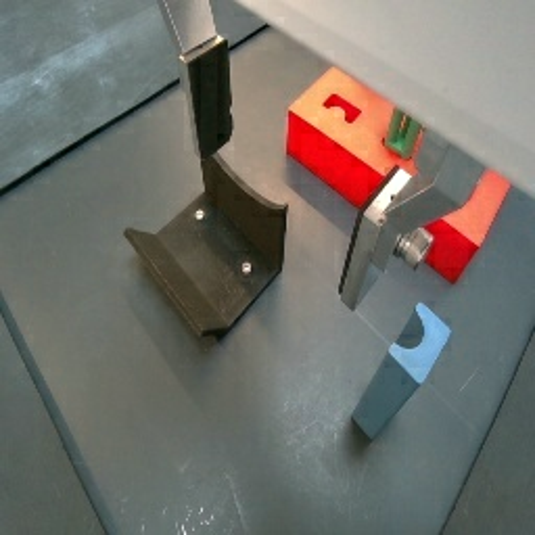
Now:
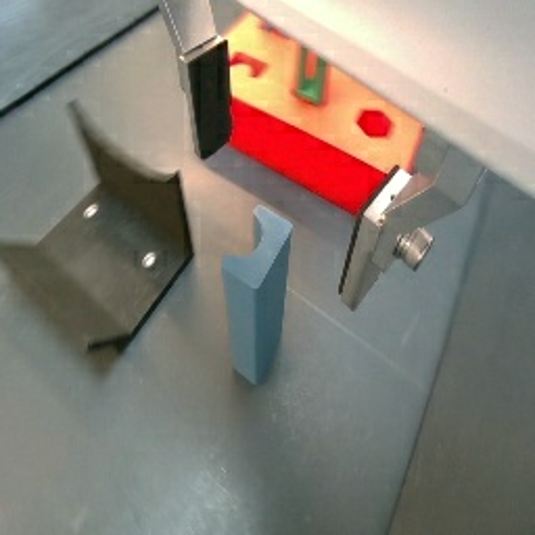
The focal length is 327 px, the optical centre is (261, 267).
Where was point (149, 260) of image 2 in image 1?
[246, 267]
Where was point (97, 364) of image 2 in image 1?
[199, 346]
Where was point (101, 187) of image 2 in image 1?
[205, 195]
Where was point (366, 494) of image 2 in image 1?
[417, 511]
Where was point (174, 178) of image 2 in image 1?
[283, 209]
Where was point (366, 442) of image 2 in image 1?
[420, 467]
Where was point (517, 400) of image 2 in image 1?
out of view
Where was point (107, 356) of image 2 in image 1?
[208, 341]
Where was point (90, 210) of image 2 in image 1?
[199, 213]
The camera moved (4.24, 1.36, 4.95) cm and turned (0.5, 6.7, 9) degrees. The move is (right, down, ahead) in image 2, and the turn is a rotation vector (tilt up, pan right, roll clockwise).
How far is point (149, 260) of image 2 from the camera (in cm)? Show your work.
Same point in image 1: (246, 267)
Lens distortion: small
Without the rotation = (246, 267) rotated by (-0.5, -6.7, -9) degrees = (208, 275)
Disparity in x = 208 - 149 = 59 px
Pixels from centre = 208 - 261 = -53 px
Depth = (focal length × move right - pixels from centre × move ahead) / disparity = (327 × 4.24 - (-53) × 4.95) / 59 = (1386.48 - (-262.35)) / 59 = 1648.83 / 59 = 27.9 cm
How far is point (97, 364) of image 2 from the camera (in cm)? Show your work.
Same point in image 1: (199, 346)
Lens distortion: small, but non-square pixels can throw off triangulation
Estimated depth ≈ 24.9 cm
